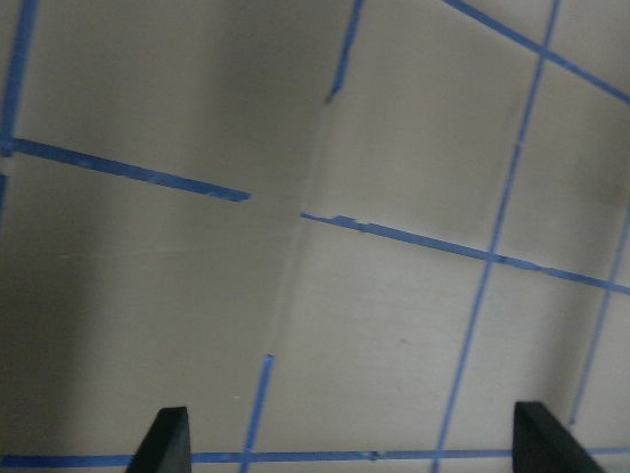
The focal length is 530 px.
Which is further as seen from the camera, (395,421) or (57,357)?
(395,421)

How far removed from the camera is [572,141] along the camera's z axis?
0.496 meters

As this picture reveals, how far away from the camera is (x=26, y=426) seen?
1.234ft

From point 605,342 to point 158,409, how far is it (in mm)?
445

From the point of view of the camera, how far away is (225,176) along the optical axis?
1.383ft

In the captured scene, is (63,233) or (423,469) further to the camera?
(423,469)

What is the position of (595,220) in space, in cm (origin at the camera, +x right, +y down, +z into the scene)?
(27.5, -1.6, 52.1)

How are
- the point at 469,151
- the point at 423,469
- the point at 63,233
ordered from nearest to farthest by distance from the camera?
the point at 63,233
the point at 469,151
the point at 423,469

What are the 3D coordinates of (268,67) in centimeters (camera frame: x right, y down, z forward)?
(-3.8, -13.6, 42.1)

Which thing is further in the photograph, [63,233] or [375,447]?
[375,447]

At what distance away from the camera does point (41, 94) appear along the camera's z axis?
0.341 metres

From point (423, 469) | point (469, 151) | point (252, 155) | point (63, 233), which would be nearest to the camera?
point (63, 233)

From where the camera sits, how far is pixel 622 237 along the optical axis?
533 mm

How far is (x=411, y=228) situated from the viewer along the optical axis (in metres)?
0.488

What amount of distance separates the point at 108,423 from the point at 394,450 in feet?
0.914

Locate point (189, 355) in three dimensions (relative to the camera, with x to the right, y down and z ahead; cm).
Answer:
(-10.4, 9.8, 43.9)

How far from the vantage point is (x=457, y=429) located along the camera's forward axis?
536mm

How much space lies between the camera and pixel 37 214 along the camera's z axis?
353 millimetres

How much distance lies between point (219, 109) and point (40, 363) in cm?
22.7

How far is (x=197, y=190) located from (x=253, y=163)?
0.051 meters

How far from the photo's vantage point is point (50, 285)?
0.367 m

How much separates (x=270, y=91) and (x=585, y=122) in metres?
0.298

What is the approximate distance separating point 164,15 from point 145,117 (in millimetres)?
74
